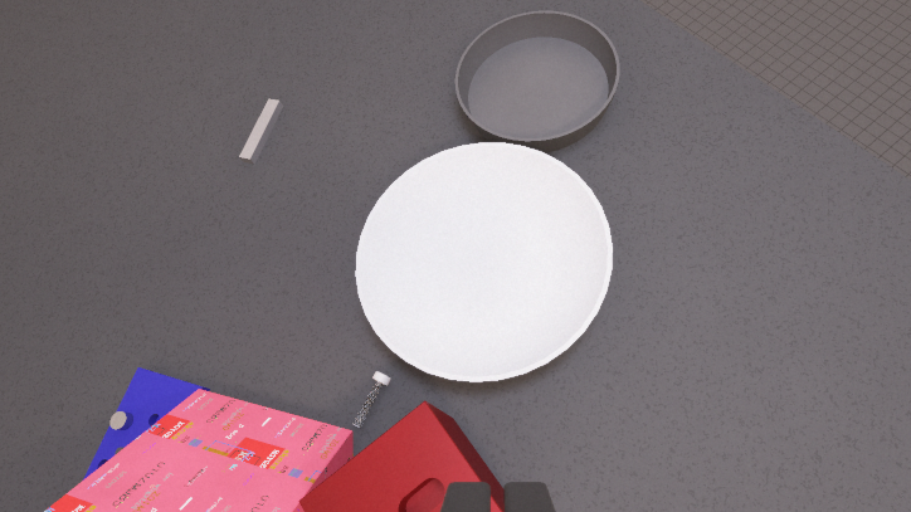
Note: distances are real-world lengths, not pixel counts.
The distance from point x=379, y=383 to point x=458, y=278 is 8.8 cm.
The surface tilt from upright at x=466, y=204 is 65°.
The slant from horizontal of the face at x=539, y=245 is 0°.
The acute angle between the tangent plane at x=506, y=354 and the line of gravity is 51°.
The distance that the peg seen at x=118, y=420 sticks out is 0.7 cm.
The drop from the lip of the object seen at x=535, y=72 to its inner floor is 2.1 cm.
